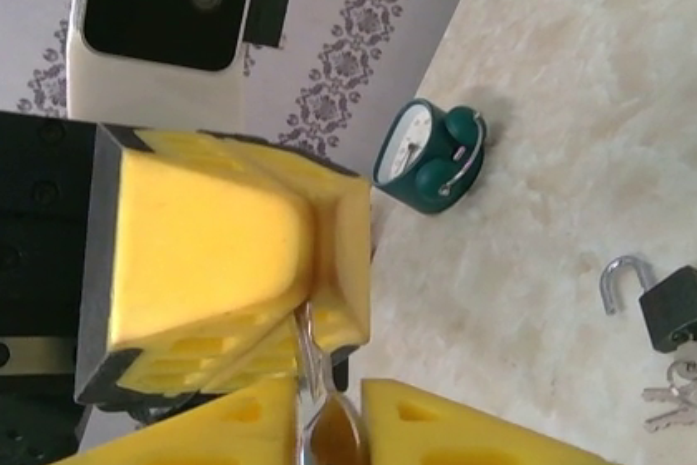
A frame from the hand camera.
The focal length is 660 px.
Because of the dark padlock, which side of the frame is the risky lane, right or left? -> Right
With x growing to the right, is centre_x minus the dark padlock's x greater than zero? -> No
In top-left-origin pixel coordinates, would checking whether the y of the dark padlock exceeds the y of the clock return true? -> Yes
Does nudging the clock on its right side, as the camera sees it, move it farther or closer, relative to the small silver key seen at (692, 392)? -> Farther
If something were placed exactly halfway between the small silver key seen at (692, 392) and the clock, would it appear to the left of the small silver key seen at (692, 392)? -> Yes
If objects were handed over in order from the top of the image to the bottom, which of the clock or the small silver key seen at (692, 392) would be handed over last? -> The small silver key
